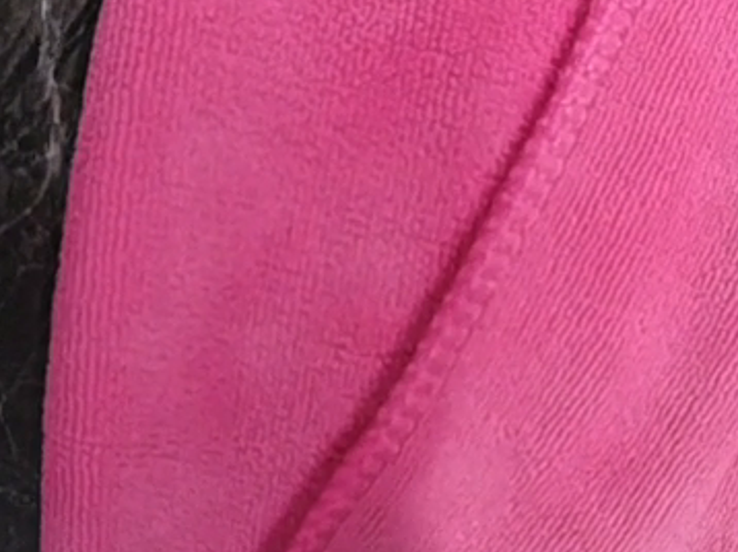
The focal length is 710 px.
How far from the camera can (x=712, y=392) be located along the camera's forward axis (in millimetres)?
101

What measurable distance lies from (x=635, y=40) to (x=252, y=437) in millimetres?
80

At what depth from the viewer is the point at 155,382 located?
3.81 inches

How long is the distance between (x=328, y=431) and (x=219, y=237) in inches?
1.28

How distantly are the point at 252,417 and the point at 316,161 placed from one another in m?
0.04

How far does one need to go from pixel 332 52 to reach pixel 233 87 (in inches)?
0.56

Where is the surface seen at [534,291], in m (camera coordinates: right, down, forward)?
(0.023, 0.002, 0.098)

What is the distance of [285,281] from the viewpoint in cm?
9.8

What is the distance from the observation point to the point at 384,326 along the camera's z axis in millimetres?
100

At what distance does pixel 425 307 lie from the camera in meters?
0.10

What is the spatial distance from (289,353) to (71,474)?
3.8 centimetres

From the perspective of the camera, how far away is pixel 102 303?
3.69 inches

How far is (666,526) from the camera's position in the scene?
4.15 inches

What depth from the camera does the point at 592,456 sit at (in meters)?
0.10

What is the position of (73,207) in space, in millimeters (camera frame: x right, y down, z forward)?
(-42, -10, 94)

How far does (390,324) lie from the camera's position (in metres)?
0.10

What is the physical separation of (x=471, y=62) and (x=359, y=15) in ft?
0.05

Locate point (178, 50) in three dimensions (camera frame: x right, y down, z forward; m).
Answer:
(-0.025, -0.030, 0.089)
